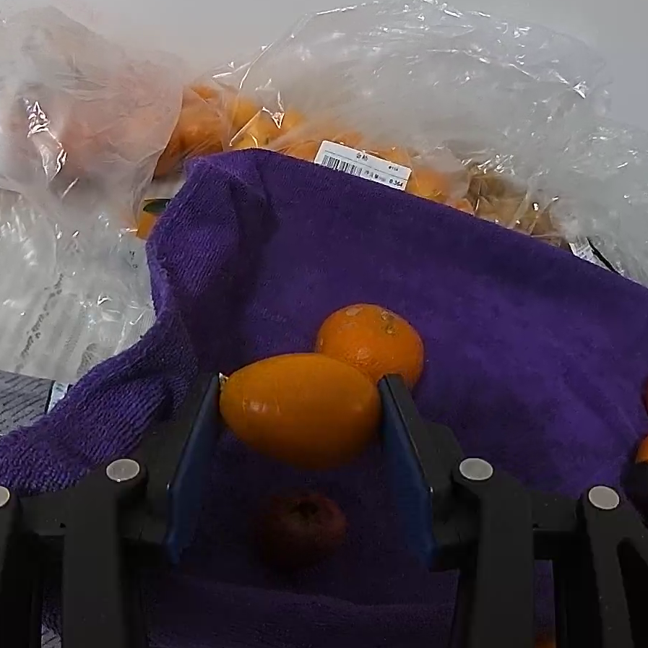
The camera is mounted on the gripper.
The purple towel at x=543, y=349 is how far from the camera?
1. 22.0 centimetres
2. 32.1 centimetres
1
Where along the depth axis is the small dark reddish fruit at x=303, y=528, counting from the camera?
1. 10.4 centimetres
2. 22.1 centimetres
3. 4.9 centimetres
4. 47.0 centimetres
1
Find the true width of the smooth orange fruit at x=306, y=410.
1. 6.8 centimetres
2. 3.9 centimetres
2
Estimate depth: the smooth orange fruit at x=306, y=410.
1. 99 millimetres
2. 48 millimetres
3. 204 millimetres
1
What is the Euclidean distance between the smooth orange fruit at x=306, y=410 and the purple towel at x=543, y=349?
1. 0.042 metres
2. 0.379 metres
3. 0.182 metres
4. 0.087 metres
3
